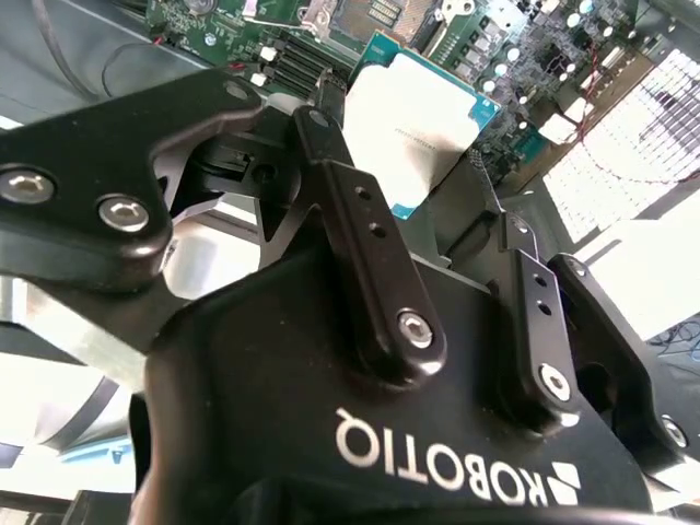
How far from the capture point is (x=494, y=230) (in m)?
0.112

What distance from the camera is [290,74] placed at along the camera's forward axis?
318 millimetres

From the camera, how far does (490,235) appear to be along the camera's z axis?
0.112 metres

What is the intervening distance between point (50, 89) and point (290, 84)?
0.507ft

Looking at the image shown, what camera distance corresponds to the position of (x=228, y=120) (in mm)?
88

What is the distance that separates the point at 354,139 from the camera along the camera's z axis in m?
0.129

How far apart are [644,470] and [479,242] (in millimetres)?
61

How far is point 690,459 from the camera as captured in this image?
0.246ft

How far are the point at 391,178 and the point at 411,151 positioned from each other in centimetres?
1.1

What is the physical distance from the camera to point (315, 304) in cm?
6.5

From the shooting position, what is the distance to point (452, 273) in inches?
3.53

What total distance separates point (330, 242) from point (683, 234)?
0.268 m

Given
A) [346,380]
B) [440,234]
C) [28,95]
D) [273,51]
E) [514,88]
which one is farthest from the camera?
[514,88]

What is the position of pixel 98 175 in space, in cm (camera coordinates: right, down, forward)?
(-3.6, -1.2, 6.2)

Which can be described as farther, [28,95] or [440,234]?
[28,95]

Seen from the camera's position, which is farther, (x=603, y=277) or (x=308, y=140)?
(x=603, y=277)

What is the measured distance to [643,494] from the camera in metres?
0.068

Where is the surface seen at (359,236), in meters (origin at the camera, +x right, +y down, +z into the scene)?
(0.002, -0.004, 0.071)

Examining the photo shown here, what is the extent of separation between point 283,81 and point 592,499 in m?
0.319

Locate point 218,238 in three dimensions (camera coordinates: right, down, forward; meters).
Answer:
(-0.134, -0.023, 0.445)

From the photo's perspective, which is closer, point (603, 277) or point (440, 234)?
point (440, 234)

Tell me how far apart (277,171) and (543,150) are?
1.008ft

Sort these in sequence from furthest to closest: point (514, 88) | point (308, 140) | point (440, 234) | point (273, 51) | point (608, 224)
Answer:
point (514, 88) > point (273, 51) > point (608, 224) > point (440, 234) > point (308, 140)
